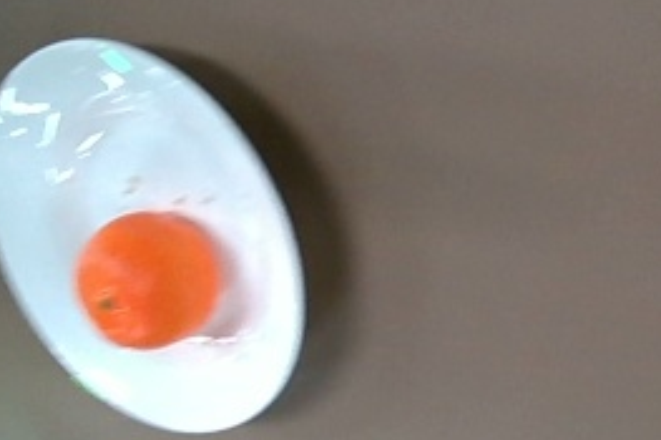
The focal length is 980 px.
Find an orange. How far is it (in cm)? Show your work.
Location: (147, 280)
Endpoints: (76, 280), (227, 280)
Span in the image = 227 - 76 = 151 px
Physical span ≈ 7.6 cm
Depth = focal length · physical span / span in the image = 980 · 7.6 / 151 = 49.3 cm
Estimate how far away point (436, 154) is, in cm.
45.2
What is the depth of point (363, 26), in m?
0.447
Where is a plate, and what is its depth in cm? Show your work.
Location: (114, 139)
Endpoints: (46, 46), (236, 426)
Span in the image = √((236 - 46)² + (426 - 46)²) = 425 px
Physical span ≈ 22.3 cm
Depth = focal length · physical span / span in the image = 980 · 22.3 / 425 = 51.4 cm
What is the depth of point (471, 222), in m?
0.455
